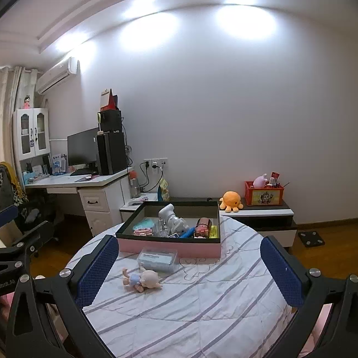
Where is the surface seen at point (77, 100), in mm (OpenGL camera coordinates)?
(-1267, 989, -1682)

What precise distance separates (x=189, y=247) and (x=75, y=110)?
7.026ft

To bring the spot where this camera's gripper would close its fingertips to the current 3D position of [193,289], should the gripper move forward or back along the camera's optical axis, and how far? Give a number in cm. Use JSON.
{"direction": "forward", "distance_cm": 16.2}

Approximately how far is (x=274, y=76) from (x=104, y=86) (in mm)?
1758

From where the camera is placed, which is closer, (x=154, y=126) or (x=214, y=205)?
(x=214, y=205)

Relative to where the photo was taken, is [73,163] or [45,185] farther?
[73,163]

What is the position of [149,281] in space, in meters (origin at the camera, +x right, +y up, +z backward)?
(-0.062, -0.202, -0.291)

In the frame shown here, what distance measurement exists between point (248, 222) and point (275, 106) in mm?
1065

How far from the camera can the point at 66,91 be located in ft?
5.543

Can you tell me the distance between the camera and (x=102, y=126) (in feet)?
4.469

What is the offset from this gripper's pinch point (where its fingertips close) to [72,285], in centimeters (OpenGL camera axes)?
(-5.9, -0.4, 7.1)

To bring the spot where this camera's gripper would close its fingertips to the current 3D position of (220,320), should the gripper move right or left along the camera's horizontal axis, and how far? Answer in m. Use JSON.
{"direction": "right", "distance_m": 0.058}

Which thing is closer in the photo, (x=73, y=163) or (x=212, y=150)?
(x=212, y=150)

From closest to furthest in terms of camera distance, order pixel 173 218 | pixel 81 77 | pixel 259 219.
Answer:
pixel 173 218 < pixel 259 219 < pixel 81 77

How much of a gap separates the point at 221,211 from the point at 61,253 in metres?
1.716

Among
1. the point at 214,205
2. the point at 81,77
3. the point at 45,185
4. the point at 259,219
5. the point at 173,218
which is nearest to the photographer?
the point at 173,218

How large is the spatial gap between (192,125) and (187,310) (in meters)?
1.442

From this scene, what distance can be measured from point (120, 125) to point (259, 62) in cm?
145.5

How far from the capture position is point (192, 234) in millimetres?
466

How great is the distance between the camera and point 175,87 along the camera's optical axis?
1427 millimetres

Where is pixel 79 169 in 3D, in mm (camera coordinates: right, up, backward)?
(-1193, 128, -1786)

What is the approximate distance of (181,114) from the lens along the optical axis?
147.6cm

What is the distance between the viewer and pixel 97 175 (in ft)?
4.702

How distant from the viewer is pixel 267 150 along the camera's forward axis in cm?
138.7

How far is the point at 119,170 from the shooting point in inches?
59.81

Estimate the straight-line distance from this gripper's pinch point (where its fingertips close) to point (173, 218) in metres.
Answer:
0.383

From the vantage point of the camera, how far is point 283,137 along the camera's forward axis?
132.4 cm
